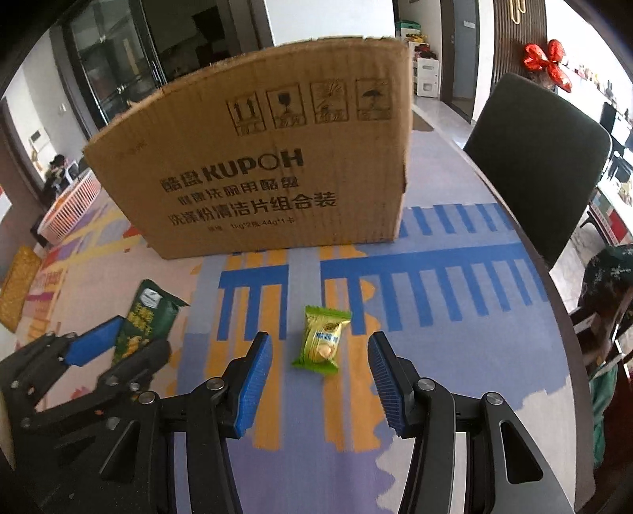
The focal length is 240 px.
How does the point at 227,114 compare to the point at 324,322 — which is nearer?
the point at 227,114

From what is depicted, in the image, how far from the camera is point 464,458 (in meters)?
0.10

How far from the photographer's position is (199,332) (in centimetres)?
17.2

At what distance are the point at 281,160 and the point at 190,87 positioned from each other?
0.228ft

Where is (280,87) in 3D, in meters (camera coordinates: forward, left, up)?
(0.090, 0.019, 0.088)

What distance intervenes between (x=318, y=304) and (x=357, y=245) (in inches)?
2.37

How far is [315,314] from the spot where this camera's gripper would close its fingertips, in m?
0.03

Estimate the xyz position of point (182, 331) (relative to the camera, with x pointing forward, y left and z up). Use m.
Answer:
(0.174, 0.114, -0.049)

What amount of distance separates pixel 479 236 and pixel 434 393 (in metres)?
0.17

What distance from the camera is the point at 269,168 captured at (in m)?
0.13

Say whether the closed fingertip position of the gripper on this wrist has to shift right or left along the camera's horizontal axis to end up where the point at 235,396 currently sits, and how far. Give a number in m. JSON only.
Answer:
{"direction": "left", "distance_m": 0.030}

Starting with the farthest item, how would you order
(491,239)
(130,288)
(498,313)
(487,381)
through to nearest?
1. (130,288)
2. (491,239)
3. (498,313)
4. (487,381)

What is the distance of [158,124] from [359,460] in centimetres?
22.8

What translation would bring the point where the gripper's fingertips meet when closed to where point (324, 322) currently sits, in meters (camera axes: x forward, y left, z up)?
(0.022, -0.002, 0.005)

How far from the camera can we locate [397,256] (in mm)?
186

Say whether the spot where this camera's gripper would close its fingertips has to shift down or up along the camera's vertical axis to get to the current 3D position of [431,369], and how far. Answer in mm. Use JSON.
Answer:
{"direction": "down", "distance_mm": 25}

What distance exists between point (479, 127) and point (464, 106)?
9.070ft

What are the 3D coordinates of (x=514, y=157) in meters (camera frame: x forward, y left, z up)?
(0.407, -0.481, 0.285)

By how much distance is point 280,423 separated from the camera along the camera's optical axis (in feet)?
0.42

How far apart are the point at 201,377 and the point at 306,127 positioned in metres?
0.18

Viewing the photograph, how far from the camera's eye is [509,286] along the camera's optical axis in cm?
15.4

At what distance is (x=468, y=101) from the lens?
7.007ft

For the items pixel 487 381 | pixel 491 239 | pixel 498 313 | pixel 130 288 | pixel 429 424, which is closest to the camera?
pixel 429 424

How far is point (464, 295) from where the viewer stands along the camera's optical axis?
0.520 ft

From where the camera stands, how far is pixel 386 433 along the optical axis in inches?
4.62

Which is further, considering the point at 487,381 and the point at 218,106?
the point at 487,381
